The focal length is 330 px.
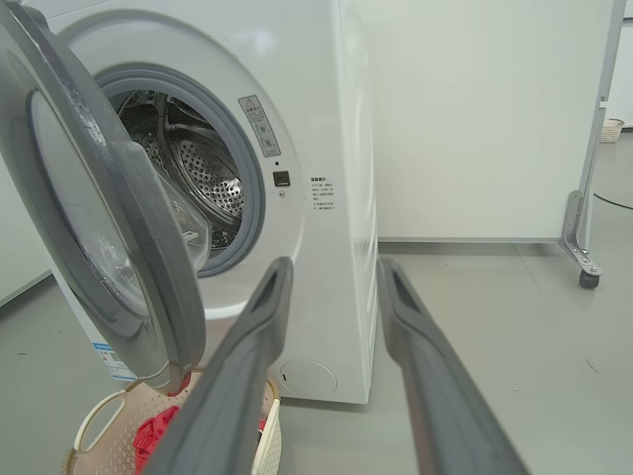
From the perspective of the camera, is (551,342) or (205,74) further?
(551,342)

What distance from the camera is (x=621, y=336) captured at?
2.377ft

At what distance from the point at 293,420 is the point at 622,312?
2.905 feet

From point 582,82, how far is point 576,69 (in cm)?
3.8

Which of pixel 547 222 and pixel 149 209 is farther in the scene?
pixel 547 222

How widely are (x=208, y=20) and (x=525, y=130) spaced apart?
0.918 metres

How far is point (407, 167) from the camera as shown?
1081mm

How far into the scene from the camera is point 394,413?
642 millimetres

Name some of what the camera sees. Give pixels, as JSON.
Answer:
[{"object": "steel drum", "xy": [203, 178]}]

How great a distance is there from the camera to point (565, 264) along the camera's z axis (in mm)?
1048

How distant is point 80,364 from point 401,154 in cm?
117.5

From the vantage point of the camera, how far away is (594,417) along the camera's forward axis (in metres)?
0.556

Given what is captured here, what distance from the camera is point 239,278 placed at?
58.0cm

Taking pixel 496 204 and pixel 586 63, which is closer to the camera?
pixel 586 63

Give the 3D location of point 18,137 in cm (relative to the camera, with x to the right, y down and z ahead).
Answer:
(-41.7, -14.0, 44.9)

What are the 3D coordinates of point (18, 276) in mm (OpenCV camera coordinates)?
(-970, 124, 1019)

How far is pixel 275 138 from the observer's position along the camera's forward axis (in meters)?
0.469

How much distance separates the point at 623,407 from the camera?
562 millimetres
